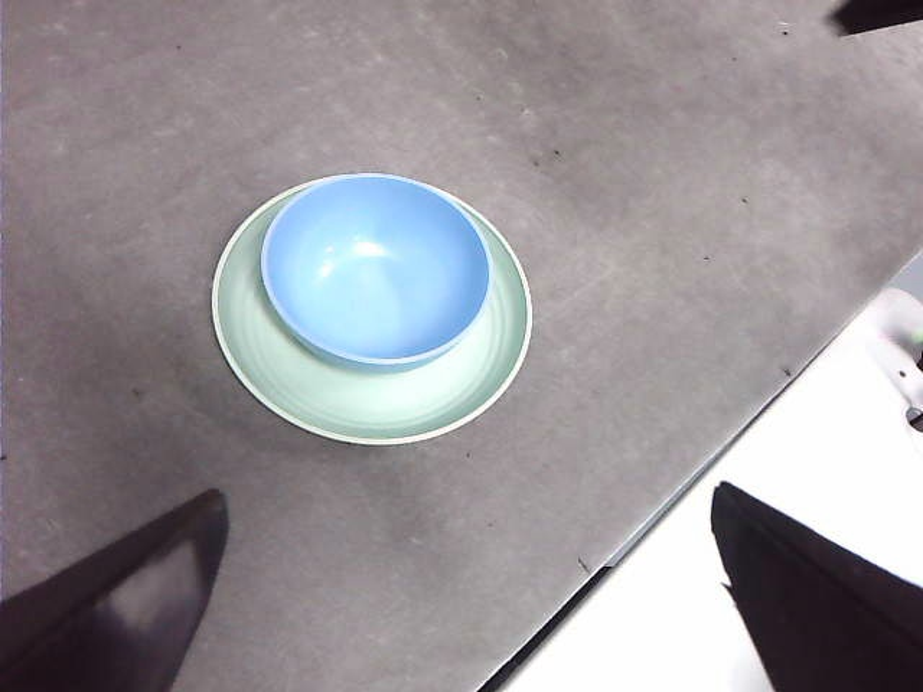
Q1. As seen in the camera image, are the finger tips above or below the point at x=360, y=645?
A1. above

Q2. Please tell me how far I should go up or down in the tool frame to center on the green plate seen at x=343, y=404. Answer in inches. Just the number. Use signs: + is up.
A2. -4.0

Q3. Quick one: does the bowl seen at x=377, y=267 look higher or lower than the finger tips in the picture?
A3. higher

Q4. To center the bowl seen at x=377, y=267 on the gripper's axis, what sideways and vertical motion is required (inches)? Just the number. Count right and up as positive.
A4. [-2.6, -1.4]

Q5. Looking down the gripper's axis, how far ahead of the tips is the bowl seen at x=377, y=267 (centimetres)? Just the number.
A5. 33.2

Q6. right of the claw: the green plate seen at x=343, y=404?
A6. no

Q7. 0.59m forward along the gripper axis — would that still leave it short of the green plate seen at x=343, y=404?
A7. no

